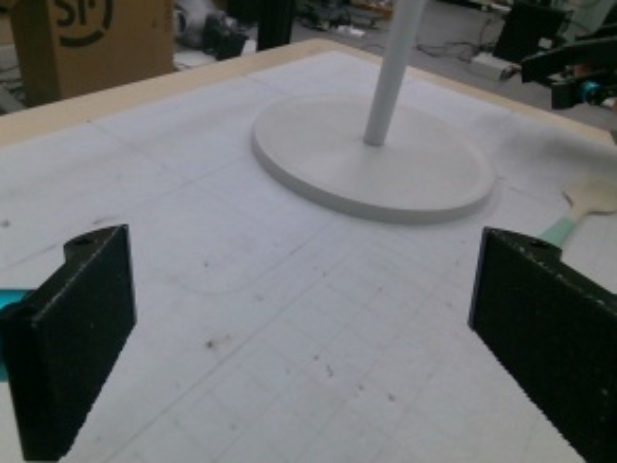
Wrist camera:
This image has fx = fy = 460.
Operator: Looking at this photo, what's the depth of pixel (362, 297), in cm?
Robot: 27.1 cm
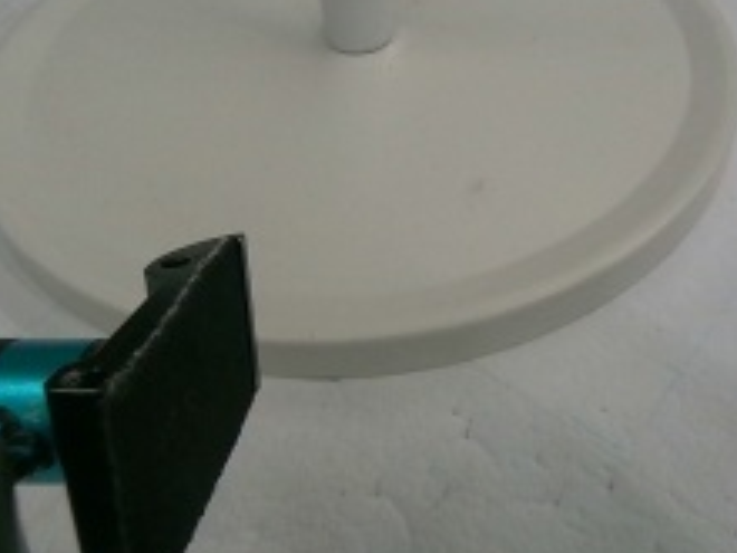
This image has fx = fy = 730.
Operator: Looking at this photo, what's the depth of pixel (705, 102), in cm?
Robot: 17.4 cm
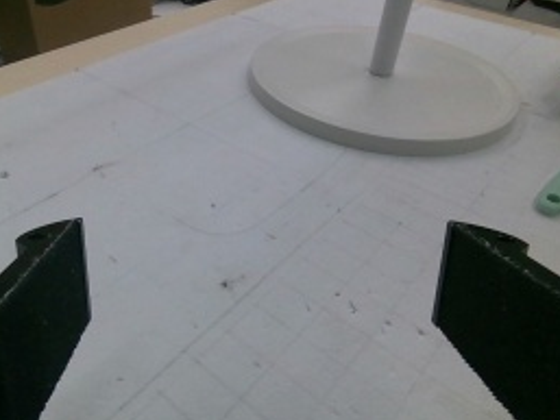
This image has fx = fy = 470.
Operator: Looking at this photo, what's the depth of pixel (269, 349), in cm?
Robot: 19.9 cm
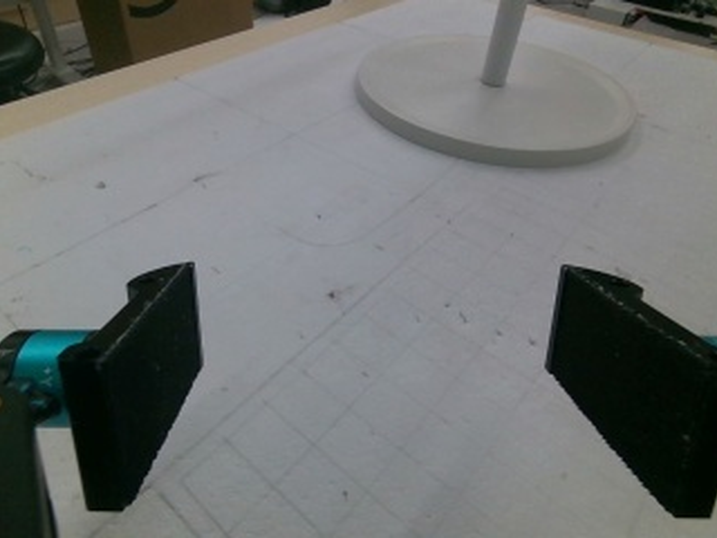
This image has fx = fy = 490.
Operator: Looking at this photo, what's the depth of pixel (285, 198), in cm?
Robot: 27.7 cm
